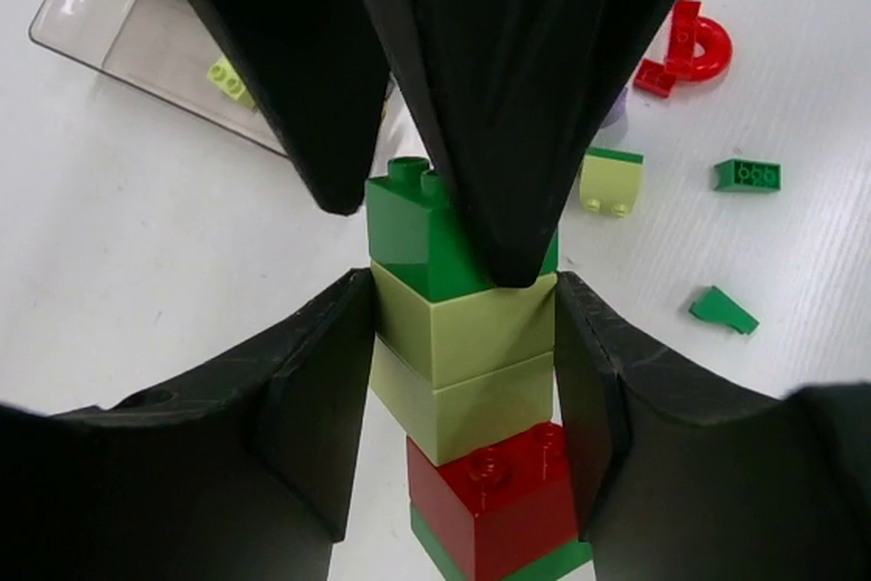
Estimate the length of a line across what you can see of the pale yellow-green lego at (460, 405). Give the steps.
True size ≈ 4.2 cm
Endpoints: (379, 399), (551, 412)
Size in the image = √((551 - 379)² + (412 - 399)²) = 172 px
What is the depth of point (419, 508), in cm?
14.2
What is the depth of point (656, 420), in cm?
6.0
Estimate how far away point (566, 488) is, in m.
0.13
